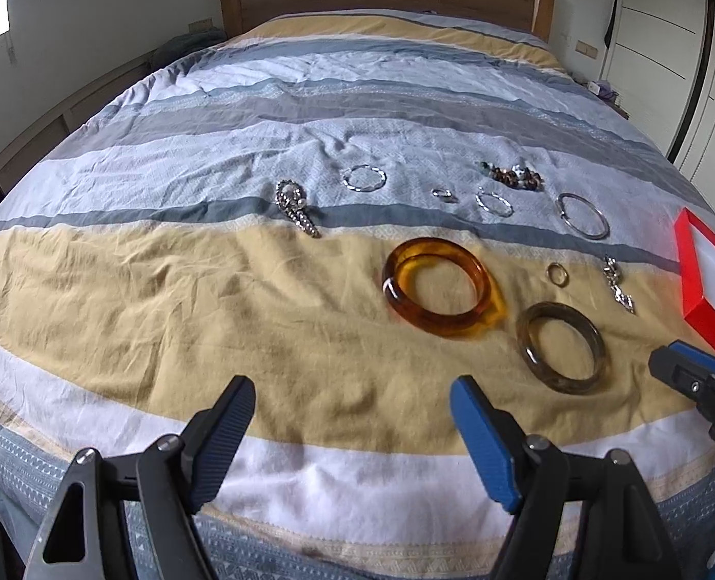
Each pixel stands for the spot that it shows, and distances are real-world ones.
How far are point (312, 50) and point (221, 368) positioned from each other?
3.310 ft

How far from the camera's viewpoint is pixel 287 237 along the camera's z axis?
0.239 meters

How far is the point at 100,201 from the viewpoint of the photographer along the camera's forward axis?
0.940ft

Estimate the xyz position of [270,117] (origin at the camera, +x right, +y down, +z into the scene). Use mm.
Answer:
(-125, -251, 396)

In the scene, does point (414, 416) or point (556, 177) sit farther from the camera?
point (556, 177)

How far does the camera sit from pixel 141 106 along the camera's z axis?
21.02 inches

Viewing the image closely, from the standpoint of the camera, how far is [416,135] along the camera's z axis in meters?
0.347

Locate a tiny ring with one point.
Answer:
[444,194]

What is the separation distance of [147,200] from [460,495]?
0.379 meters

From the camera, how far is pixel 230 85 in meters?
0.551

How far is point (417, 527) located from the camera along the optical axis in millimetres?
117

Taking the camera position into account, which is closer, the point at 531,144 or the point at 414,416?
the point at 414,416

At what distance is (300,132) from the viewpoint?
13.73 inches

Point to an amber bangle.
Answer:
[437, 287]

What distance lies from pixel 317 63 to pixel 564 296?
2.516 feet

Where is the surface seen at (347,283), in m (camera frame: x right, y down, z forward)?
(-0.006, -0.004, 0.210)

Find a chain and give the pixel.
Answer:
[297,205]

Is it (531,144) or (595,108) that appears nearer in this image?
(531,144)

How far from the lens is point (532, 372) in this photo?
0.170 m

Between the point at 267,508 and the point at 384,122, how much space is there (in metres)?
0.417
